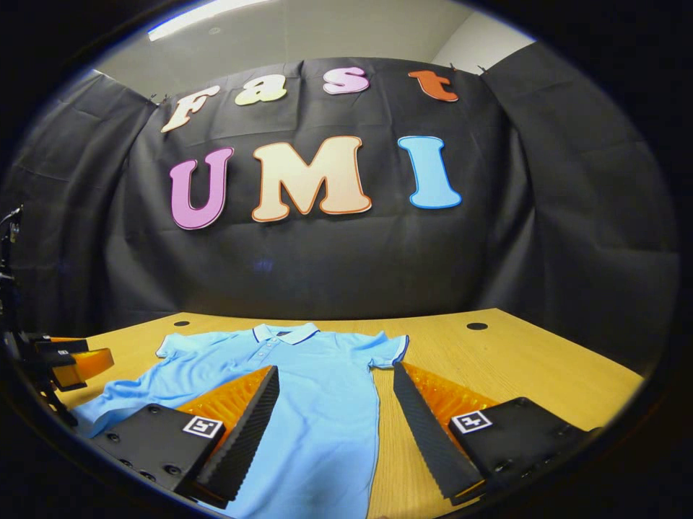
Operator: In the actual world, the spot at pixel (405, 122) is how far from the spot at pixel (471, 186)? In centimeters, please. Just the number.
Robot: 33.4
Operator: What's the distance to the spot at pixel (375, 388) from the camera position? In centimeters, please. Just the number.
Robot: 27.4
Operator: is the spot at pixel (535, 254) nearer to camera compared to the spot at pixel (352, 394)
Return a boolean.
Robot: false
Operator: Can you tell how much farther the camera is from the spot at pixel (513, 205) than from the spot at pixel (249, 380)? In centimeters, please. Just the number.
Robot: 49.3
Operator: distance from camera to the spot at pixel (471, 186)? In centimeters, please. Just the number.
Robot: 62.3
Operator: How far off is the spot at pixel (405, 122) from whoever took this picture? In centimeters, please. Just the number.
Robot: 65.2
